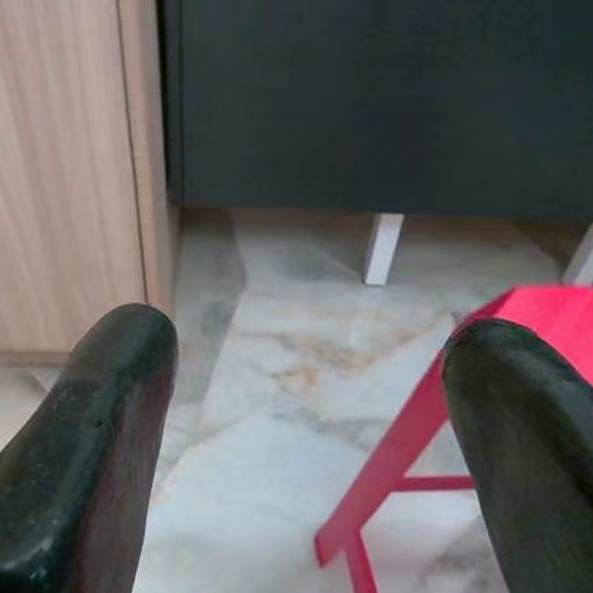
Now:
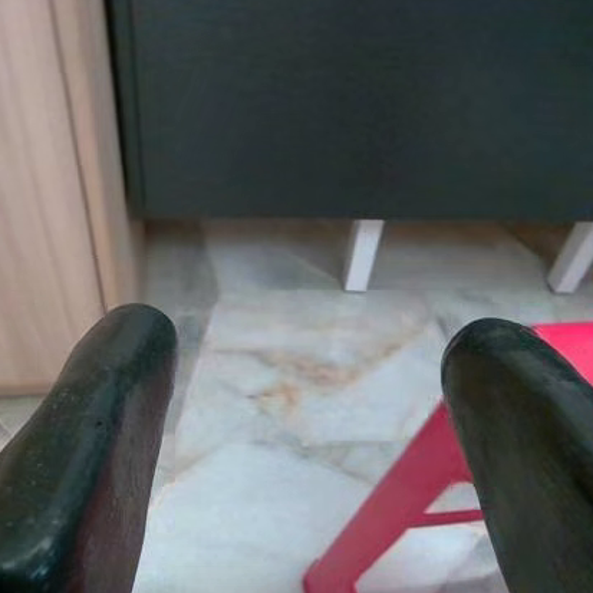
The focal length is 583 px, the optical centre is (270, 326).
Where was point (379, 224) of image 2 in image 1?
[398, 224]
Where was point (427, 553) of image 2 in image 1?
[429, 520]
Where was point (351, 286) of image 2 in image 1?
[370, 280]
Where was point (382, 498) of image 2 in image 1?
[388, 448]
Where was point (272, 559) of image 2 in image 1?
[287, 518]
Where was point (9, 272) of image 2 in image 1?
[64, 244]
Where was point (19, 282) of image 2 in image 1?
[72, 253]
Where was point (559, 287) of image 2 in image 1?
[571, 289]
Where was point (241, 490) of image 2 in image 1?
[261, 457]
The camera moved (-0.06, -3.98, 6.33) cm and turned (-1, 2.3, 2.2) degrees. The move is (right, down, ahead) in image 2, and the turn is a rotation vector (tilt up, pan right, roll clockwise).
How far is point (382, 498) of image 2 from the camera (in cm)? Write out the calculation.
Match in image 1: (388, 448)
Lens distortion: small
With the camera's turn undone = (388, 448) rotated by (1, -2.3, -2.2) degrees = (368, 432)
Parallax in y = 432 - 498 = -66 px
Pixels from centre = 432 - 326 = 106 px
Depth = (focal length * move down - pixels from centre * move ahead) / parallax = (583 * (-3.98) - 106 * 6.33) / (-66) = (-2320.34 - 670.98) / (-66) = -2991.32 / (-66) = 45.3 cm
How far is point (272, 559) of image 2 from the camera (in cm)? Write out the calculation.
Match in image 1: (287, 518)
Lens distortion: small
With the camera's turn undone = (287, 518) rotated by (1, -2.3, -2.2) degrees = (271, 506)
Parallax in y = 506 - 559 = -53 px
Pixels from centre = 506 - 326 = 180 px
Depth = (focal length * move down - pixels from centre * move ahead) / parallax = (583 * (-3.98) - 180 * 6.33) / (-53) = (-2320.34 - 1139.4) / (-53) = -3459.74 / (-53) = 65.3 cm
